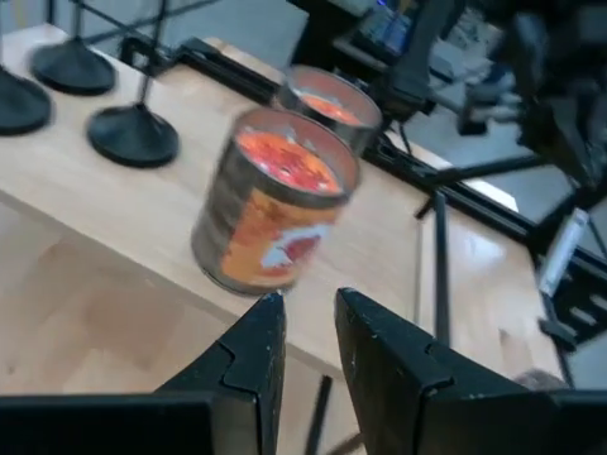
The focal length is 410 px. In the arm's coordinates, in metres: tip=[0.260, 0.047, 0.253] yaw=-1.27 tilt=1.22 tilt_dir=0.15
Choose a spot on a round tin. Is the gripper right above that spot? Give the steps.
Round tin: at (267, 219)
Going straight down, the gripper lands: below the image
Gap right in the image ≈ 0.007 m
Gap up in the image ≈ 0.090 m
Image right, in the arm's axes = (cos(yaw), sin(yaw)) = (cos(-1.27), sin(-1.27)) = (0.296, -0.955)
Image up, in the arm's axes = (-sin(yaw), cos(yaw)) = (0.955, 0.296)
Move = gap right × image right + gap up × image up = 0.007 × (0.296, -0.955) + 0.090 × (0.955, 0.296) = (0.088, 0.020) m
New position = tip + move = (0.260, 0.047) + (0.088, 0.020) = (0.348, 0.067) m
Distance to move = √(0.088² + 0.020²) = 0.090 m
Lined up (within 0.02 m)? 0.090 ≥ 0.02, so no
